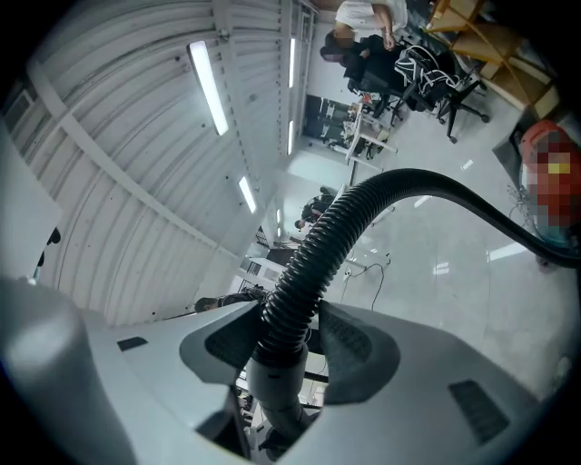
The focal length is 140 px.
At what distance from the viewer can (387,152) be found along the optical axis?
2123mm

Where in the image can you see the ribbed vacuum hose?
[313,250]

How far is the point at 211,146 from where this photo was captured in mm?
1825

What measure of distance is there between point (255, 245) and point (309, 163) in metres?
3.756

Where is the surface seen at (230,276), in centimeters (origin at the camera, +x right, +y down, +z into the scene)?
(-186.7, 128.5, 405.3)

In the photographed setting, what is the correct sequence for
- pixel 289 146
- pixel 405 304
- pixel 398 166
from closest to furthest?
pixel 405 304, pixel 398 166, pixel 289 146

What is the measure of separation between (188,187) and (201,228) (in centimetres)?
87.8

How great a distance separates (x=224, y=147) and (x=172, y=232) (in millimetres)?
1688

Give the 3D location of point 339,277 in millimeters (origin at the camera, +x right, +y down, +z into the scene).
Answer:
(992, 822, 2565)

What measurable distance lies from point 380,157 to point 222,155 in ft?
10.411

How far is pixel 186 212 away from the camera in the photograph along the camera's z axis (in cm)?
189.7

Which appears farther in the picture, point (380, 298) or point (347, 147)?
point (347, 147)

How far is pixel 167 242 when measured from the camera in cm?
169.9

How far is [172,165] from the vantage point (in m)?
1.349

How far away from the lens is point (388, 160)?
2017 mm

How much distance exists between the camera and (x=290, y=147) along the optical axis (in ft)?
13.223

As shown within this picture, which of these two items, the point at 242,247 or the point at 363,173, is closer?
the point at 363,173

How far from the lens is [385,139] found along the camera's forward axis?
7.479 ft
